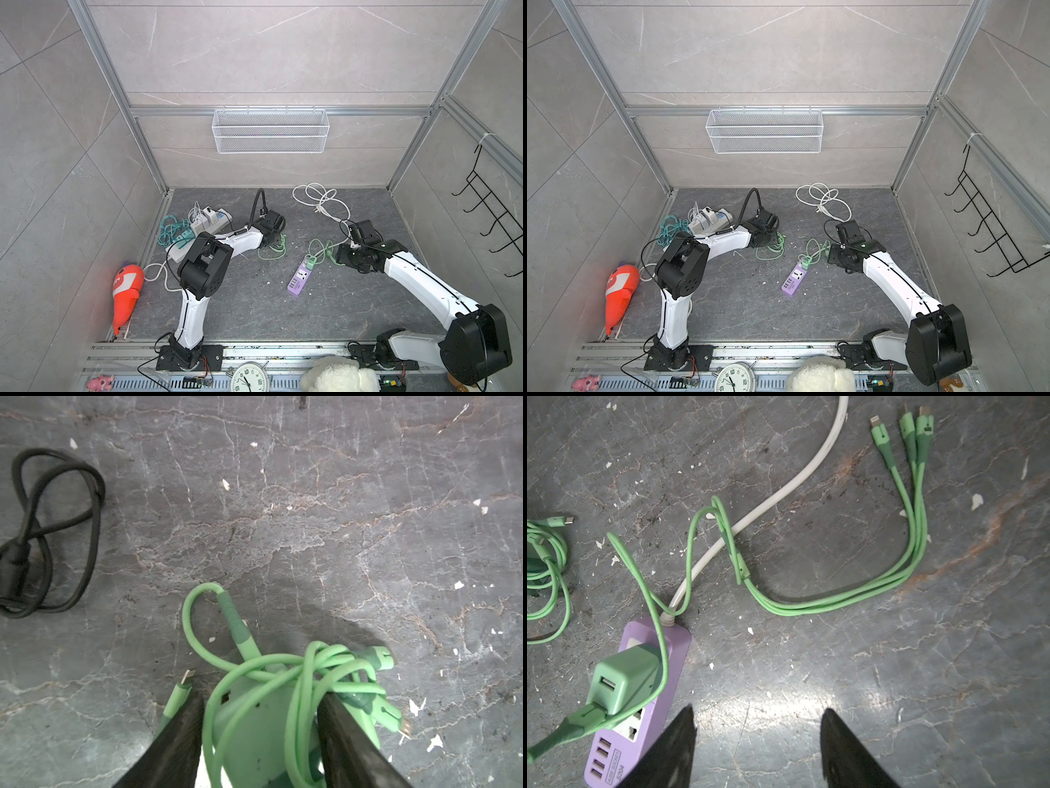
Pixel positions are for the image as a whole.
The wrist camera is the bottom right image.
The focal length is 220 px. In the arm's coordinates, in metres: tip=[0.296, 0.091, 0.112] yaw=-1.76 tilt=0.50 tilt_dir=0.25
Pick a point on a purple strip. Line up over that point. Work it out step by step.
Purple strip: at (677, 646)
Where the gripper would land: (782, 650)
Offset right in the picture ≈ -0.090 m
Offset up in the picture ≈ 0.003 m
Picture right, in the arm's axes = (cos(yaw), sin(yaw)) = (cos(-1.76), sin(-1.76)) = (-0.188, -0.982)
Picture up, in the arm's axes = (-sin(yaw), cos(yaw)) = (0.982, -0.188)
Move = offset right × picture right + offset up × picture up = -0.090 × (-0.188, -0.982) + 0.003 × (0.982, -0.188) = (0.020, 0.088) m
Goal = tip + move = (0.296, 0.091) + (0.020, 0.088) = (0.316, 0.179) m
Distance to move = √(0.020² + 0.088²) = 0.090 m
Lined up to begin with (within 0.02 m)? 0.090 ≥ 0.02, so no
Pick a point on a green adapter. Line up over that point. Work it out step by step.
Green adapter: at (624, 678)
Where the gripper would land: (782, 650)
Offset right in the picture ≈ -0.093 m
Offset up in the picture ≈ -0.003 m
Picture right, in the arm's axes = (cos(yaw), sin(yaw)) = (cos(-1.76), sin(-1.76)) = (-0.188, -0.982)
Picture up, in the arm's axes = (-sin(yaw), cos(yaw)) = (0.982, -0.188)
Move = offset right × picture right + offset up × picture up = -0.093 × (-0.188, -0.982) + (-0.003) × (0.982, -0.188) = (0.015, 0.092) m
Goal = tip + move = (0.296, 0.091) + (0.015, 0.092) = (0.311, 0.183) m
Distance to move = √(0.015² + 0.092²) = 0.093 m
Lined up to begin with (within 0.02 m)? 0.093 ≥ 0.02, so no
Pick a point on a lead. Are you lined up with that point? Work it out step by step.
Lead: at (916, 531)
Where the gripper would land: (782, 650)
Offset right in the picture ≈ 0.102 m
Offset up in the picture ≈ 0.091 m
Picture right, in the arm's axes = (cos(yaw), sin(yaw)) = (cos(-1.76), sin(-1.76)) = (-0.188, -0.982)
Picture up, in the arm's axes = (-sin(yaw), cos(yaw)) = (0.982, -0.188)
Move = offset right × picture right + offset up × picture up = 0.102 × (-0.188, -0.982) + 0.091 × (0.982, -0.188) = (0.070, -0.117) m
Goal = tip + move = (0.296, 0.091) + (0.070, -0.117) = (0.366, -0.026) m
Distance to move = √(0.070² + (-0.117)²) = 0.136 m
Lined up (within 0.02 m)? 0.136 ≥ 0.02, so no
